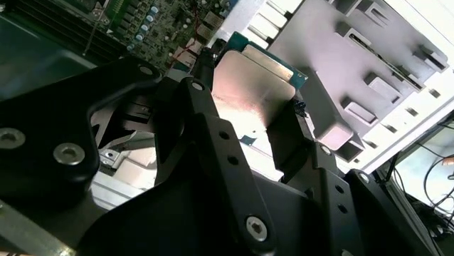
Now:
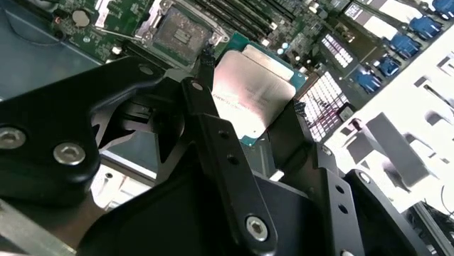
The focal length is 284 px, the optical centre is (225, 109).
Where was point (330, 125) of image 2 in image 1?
hidden
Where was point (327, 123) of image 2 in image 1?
hidden
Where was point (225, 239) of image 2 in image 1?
on the gripper
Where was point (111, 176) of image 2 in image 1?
hidden
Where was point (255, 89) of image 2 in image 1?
moved
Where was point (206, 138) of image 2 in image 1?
on the gripper
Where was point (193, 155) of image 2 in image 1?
on the gripper
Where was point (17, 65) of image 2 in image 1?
out of view
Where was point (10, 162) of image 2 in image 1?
on the gripper
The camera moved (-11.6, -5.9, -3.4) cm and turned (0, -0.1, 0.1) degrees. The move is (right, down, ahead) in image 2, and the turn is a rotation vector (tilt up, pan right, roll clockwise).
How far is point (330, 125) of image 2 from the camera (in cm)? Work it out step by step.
Match in image 1: hidden, so can't triangulate
Depth by eye ≈ 26.7 cm
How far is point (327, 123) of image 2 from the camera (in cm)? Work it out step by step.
Match in image 1: hidden, so can't triangulate
Depth by eye ≈ 27.5 cm
